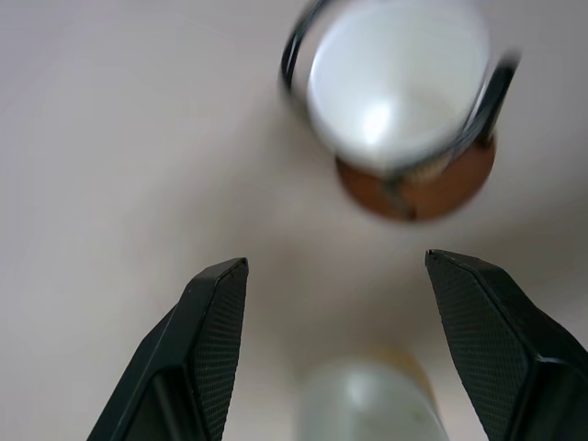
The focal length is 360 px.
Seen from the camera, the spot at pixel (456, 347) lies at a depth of 8.9 cm.
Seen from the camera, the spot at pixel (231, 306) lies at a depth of 8.7 cm.
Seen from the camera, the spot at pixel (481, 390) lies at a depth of 7.6 cm.
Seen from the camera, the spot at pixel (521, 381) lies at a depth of 6.2 cm.
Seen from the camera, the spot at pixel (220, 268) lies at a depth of 8.9 cm.
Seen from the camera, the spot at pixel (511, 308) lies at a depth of 6.7 cm.
